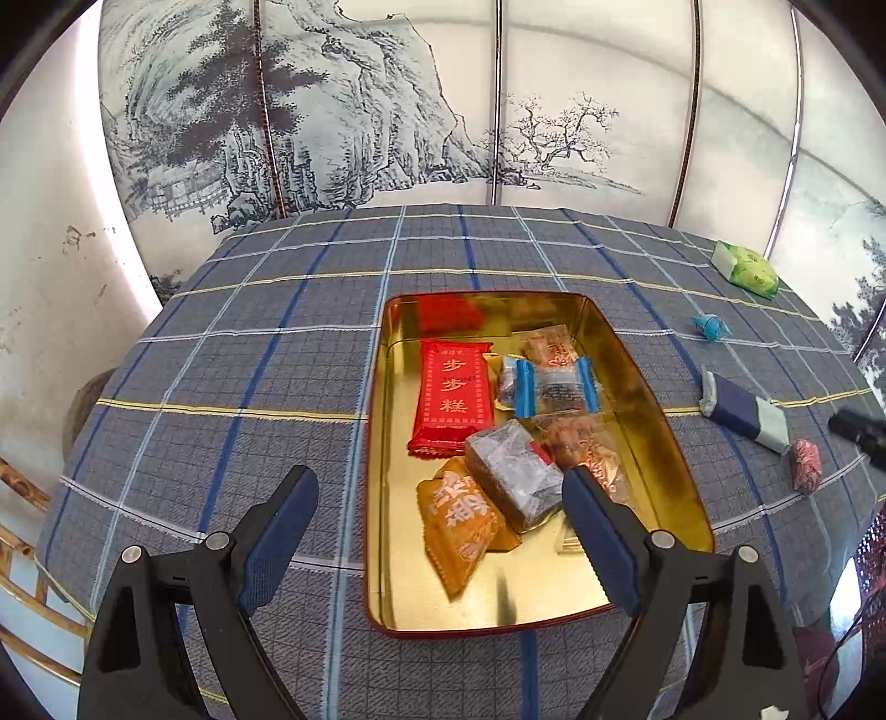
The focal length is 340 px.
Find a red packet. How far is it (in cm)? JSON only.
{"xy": [453, 409], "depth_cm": 23.2}
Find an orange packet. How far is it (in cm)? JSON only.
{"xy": [459, 518], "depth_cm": 15.4}
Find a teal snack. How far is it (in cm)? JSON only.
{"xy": [546, 391], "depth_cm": 22.0}
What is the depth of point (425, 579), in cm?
16.4
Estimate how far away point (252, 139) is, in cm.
52.4
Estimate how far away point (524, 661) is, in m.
0.13
